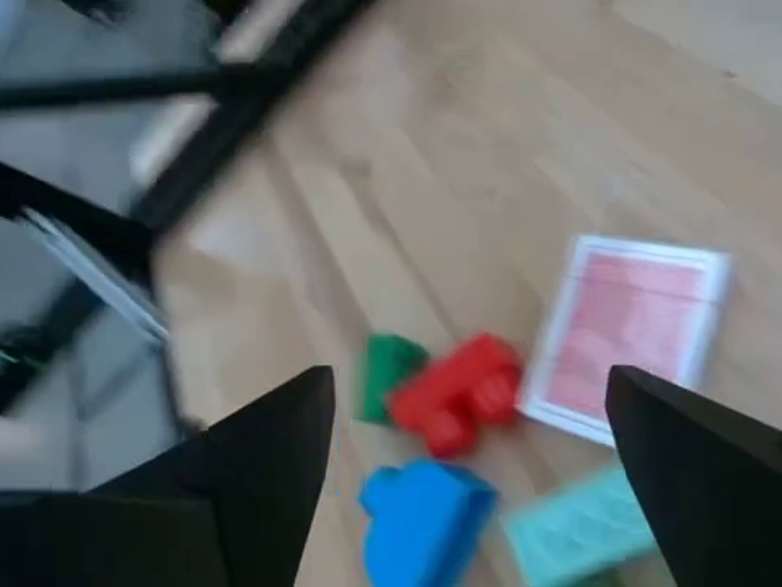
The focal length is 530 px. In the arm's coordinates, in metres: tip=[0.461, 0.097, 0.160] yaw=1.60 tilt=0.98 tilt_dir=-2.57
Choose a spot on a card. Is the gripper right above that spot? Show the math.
Card: at (642, 287)
Going straight down, the gripper lands at: (666, 465)
Offset right in the image ≈ 0.008 m (measured parallel to the ground, though from here the point appears left of the landing spot)
Offset up in the image ≈ 0.072 m
Image right, in the arm's axes = (cos(yaw), sin(yaw)) = (cos(1.60), sin(1.60)) = (-0.029, 1.000)
Image up, in the arm's axes = (-sin(yaw), cos(yaw)) = (-1.000, -0.029)
Move = offset right · image right + offset up · image up = 0.008 · (-0.029, 1.000) + 0.072 · (-1.000, -0.029) = (-0.072, 0.006) m
New position = tip + move = (0.461, 0.097) + (-0.072, 0.006) = (0.389, 0.103) m
Distance to move = √((-0.072)² + 0.006²) = 0.072 m
Lined up (within 0.02 m)? 0.072 ≥ 0.02, so no
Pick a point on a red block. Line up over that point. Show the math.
Red block: at (461, 393)
Going straight down, the gripper lands at: (666, 465)
Offset right in the image ≈ -0.078 m
Offset up in the image ≈ 0.035 m
Image right, in the arm's axes = (cos(yaw), sin(yaw)) = (cos(1.60), sin(1.60)) = (-0.029, 1.000)
Image up, in the arm's axes = (-sin(yaw), cos(yaw)) = (-1.000, -0.029)
Move = offset right · image right + offset up · image up = -0.078 · (-0.029, 1.000) + 0.035 · (-1.000, -0.029) = (-0.033, -0.079) m
New position = tip + move = (0.461, 0.097) + (-0.033, -0.079) = (0.428, 0.018) m
Distance to move = √((-0.033)² + (-0.079)²) = 0.086 m
Lined up before moving (within 0.02 m)? 0.086 ≥ 0.02, so no
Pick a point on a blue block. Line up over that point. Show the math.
Blue block: at (426, 503)
Going straight down, the gripper lands at: (666, 465)
Offset right in the image ≈ -0.097 m
Offset up in the image ≈ -0.014 m
Image right, in the arm's axes = (cos(yaw), sin(yaw)) = (cos(1.60), sin(1.60)) = (-0.029, 1.000)
Image up, in the arm's axes = (-sin(yaw), cos(yaw)) = (-1.000, -0.029)
Move = offset right · image right + offset up · image up = -0.097 · (-0.029, 1.000) + (-0.014) · (-1.000, -0.029) = (0.017, -0.097) m
New position = tip + move = (0.461, 0.097) + (0.017, -0.097) = (0.478, 0.000) m
Distance to move = √(0.017² + (-0.097)²) = 0.098 m
Lined up before moving (within 0.02 m)? 0.098 ≥ 0.02, so no
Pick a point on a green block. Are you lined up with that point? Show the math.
Green block: at (396, 357)
Going straight down, the gripper lands at: (666, 465)
Offset right in the image ≈ -0.115 m
Offset up in the image ≈ 0.059 m
Image right, in the arm's axes = (cos(yaw), sin(yaw)) = (cos(1.60), sin(1.60)) = (-0.029, 1.000)
Image up, in the arm's axes = (-sin(yaw), cos(yaw)) = (-1.000, -0.029)
Move = offset right · image right + offset up · image up = -0.115 · (-0.029, 1.000) + 0.059 · (-1.000, -0.029) = (-0.056, -0.117) m
New position = tip + move = (0.461, 0.097) + (-0.056, -0.117) = (0.405, -0.020) m
Distance to move = √((-0.056)² + (-0.117)²) = 0.130 m
Lined up (within 0.02 m)? 0.130 ≥ 0.02, so no
